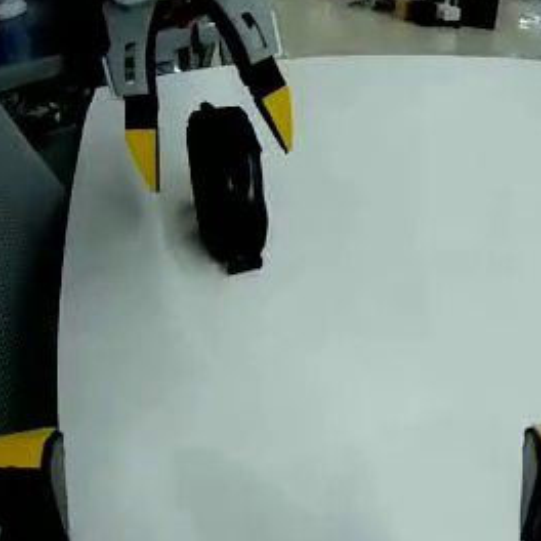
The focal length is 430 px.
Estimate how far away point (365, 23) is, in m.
3.828
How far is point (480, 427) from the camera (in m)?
0.200
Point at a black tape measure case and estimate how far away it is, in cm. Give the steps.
Position in the image: (222, 144)
Edges: (218, 109), (237, 270)
Span in pixels = sqrt((237 - 218)^2 + (270 - 109)^2) = 162 px
Actual span: about 11.0 cm
Distance from the camera = focal length * actual span / span in pixels = 430 * 11.0 / 162 = 29.2 cm
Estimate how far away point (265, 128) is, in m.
0.457
